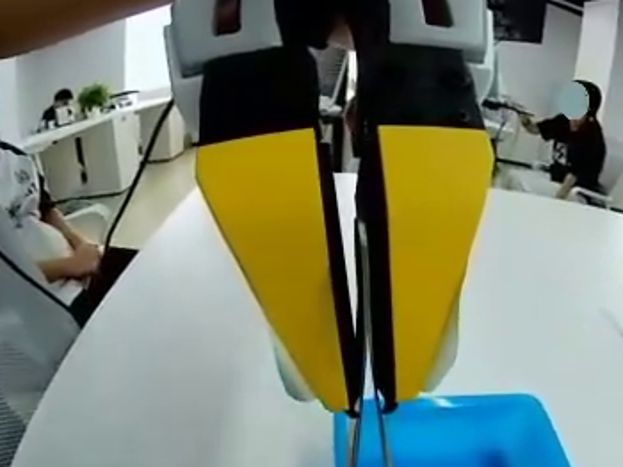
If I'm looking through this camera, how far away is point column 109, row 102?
Around 134.0 in.
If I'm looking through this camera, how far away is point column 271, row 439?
Around 8.4 in.
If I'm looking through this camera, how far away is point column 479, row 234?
Around 20.0 in.
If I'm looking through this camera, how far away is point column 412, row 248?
Around 2.4 in.
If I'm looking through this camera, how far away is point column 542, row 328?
Around 12.3 in.
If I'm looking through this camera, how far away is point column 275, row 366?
Around 10.8 in.
